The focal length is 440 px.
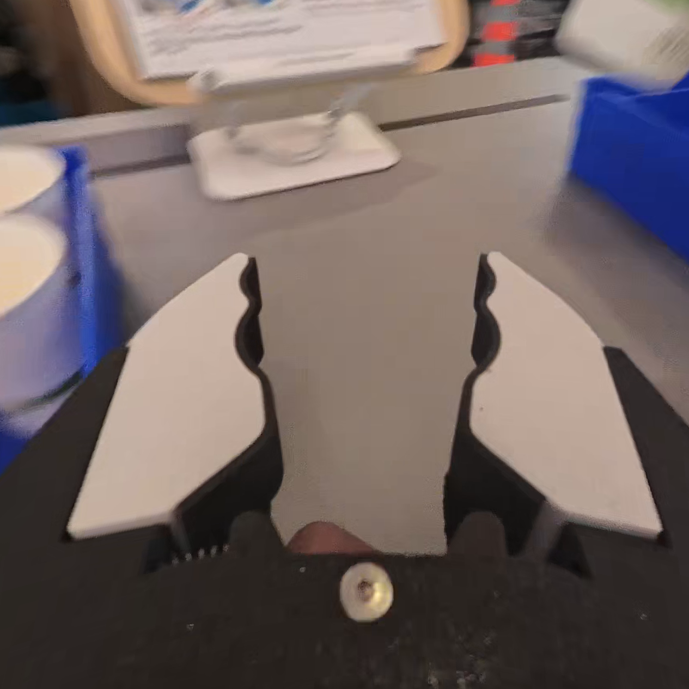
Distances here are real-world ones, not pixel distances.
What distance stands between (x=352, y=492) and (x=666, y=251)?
0.37 meters

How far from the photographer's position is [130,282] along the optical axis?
38.3cm

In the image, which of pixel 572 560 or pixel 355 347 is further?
pixel 355 347

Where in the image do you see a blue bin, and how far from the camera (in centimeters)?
(87, 273), 24.1 centimeters

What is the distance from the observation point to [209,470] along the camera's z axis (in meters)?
0.07

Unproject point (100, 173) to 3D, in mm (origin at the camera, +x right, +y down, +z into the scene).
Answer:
(-275, -198, 495)

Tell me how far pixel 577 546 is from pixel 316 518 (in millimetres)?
215

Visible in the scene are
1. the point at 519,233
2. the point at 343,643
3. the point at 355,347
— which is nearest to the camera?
the point at 343,643

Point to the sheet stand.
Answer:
(297, 154)

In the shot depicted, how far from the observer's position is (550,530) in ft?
0.21

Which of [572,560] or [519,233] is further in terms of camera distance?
[519,233]

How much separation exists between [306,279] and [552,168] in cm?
34.3

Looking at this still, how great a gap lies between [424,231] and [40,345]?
12.46 inches

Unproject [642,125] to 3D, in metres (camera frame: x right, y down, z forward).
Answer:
(0.276, -0.204, 0.363)

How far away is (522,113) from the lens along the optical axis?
0.59 m

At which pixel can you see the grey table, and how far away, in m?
(359, 330), 0.342 m

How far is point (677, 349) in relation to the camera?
322 millimetres

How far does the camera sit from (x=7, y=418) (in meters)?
0.27

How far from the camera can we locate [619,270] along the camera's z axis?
0.38m

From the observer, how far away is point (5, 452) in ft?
0.95
